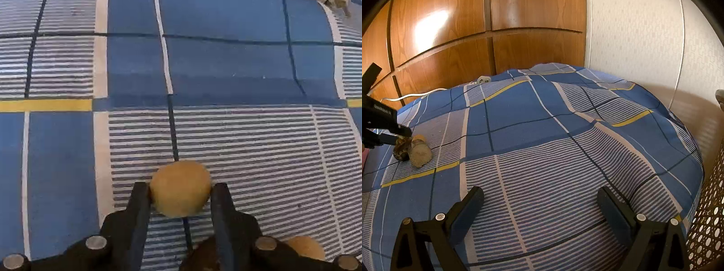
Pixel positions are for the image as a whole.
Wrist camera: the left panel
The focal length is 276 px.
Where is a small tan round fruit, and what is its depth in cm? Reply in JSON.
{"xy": [179, 187], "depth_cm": 11.2}
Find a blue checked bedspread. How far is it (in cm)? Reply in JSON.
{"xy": [226, 57], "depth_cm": 17.1}
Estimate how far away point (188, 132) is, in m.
0.14
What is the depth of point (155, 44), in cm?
16.3
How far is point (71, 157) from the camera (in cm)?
12.5
